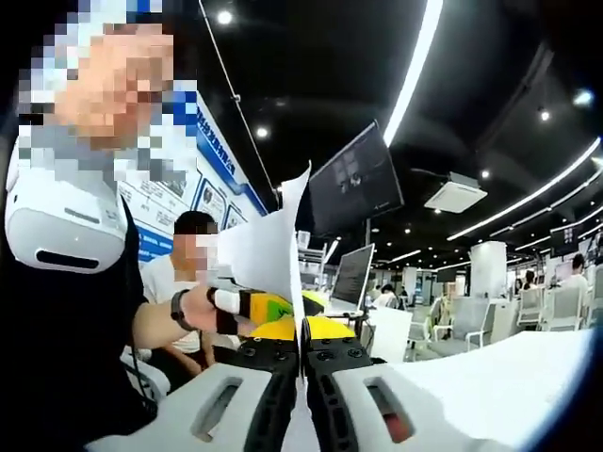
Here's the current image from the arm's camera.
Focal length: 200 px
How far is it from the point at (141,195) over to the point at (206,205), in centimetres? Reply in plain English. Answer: My estimate is 97 centimeters.
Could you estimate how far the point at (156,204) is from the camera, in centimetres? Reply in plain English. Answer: The depth is 128 centimeters.
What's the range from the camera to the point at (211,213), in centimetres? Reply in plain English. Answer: Somewhere near 220 centimeters.
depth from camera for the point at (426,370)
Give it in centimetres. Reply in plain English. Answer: Looks like 35 centimeters.
